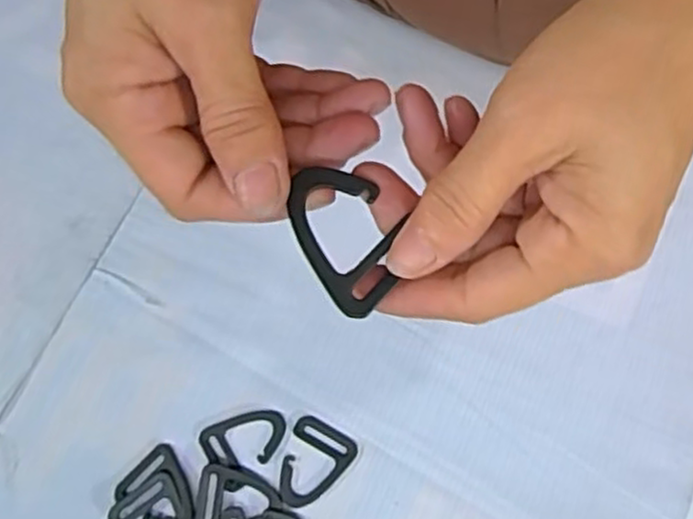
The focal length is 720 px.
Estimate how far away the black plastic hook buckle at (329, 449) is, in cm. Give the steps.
Endpoints: (333, 427), (286, 504)
True span ≈ 4.8 cm
Span in pixels = sqrt((333 - 286)^2 + (504 - 427)^2) = 90 px
Distance = focal length * true span / span in pixels = 720 * 4.8 / 90 = 38.4 cm
